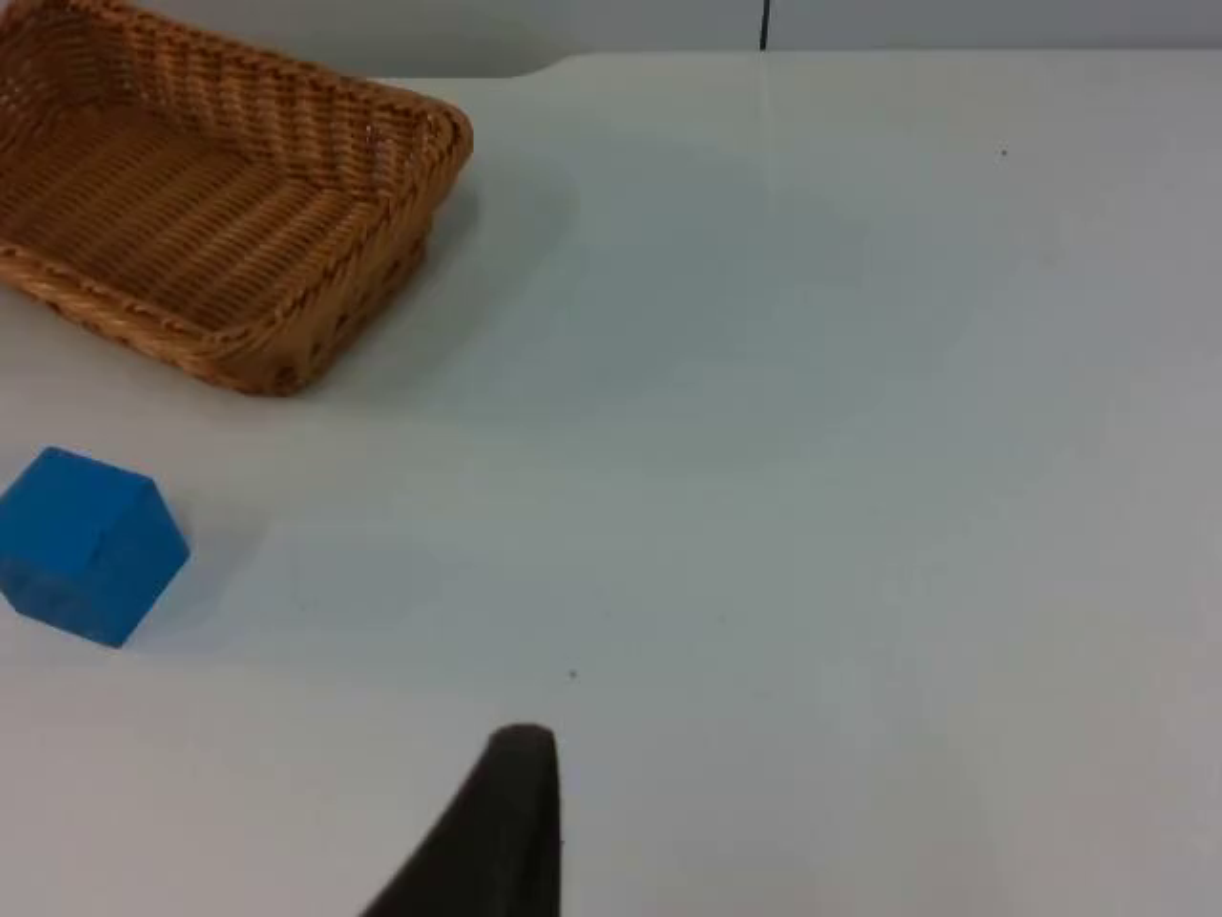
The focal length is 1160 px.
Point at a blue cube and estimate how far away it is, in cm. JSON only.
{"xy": [86, 541], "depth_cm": 42.0}
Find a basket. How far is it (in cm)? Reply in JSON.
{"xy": [361, 285], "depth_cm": 52.6}
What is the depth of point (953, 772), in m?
0.413
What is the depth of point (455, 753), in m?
0.418
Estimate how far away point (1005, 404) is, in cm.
53.0
